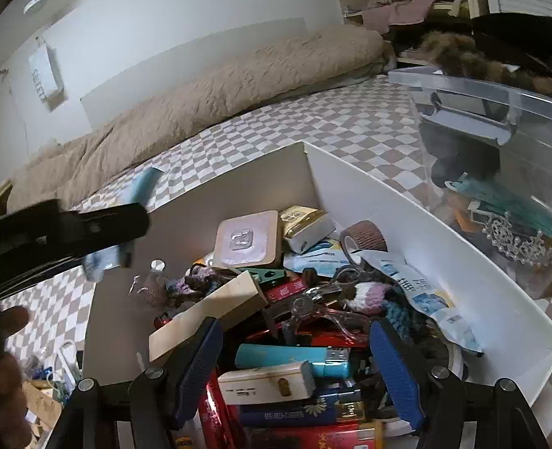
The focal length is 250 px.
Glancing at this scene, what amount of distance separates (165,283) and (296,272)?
0.472ft

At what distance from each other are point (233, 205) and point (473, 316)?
0.26 m

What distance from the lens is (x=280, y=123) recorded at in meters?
0.70

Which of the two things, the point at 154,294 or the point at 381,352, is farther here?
the point at 154,294

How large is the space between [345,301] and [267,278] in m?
0.08

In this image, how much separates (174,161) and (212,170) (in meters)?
0.23

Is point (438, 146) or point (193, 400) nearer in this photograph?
point (193, 400)

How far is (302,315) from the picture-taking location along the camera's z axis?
0.556 ft

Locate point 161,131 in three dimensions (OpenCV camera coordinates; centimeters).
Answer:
(-42.2, -34.9, 82.7)

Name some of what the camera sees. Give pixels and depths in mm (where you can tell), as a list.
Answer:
- white rectangular case (266,386): 119 mm
- teal lighter (295,357)

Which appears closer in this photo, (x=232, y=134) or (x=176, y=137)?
(x=232, y=134)

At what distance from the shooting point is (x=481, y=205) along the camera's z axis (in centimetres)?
20.2

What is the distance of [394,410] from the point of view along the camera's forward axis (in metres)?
0.10

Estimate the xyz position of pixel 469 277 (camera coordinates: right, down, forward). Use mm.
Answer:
(115, 28, 118)

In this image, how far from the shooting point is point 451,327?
0.10m

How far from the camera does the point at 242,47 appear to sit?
100.5cm

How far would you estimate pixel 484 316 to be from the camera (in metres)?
0.11

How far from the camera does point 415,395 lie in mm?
56
